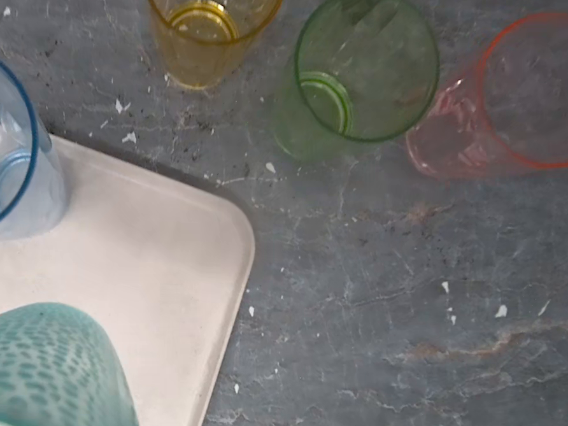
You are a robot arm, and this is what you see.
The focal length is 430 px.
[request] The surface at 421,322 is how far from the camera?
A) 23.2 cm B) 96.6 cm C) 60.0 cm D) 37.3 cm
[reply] D
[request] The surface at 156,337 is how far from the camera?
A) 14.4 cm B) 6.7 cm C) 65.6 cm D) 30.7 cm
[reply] D
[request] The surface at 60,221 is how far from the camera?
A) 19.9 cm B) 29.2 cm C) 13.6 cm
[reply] B
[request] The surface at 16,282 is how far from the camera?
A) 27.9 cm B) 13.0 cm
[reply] A
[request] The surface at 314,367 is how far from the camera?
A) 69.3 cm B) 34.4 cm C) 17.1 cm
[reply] B
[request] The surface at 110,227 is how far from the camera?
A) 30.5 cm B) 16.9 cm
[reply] A
